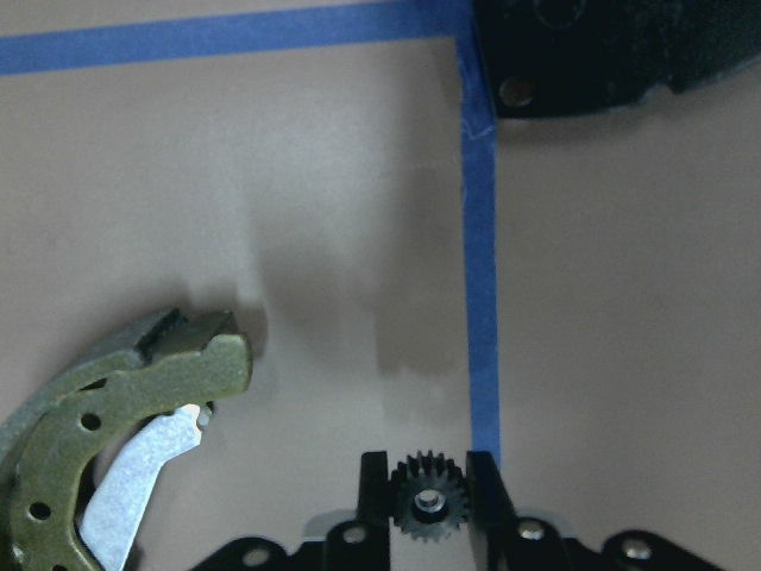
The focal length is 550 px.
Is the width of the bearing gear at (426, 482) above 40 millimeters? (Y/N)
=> N
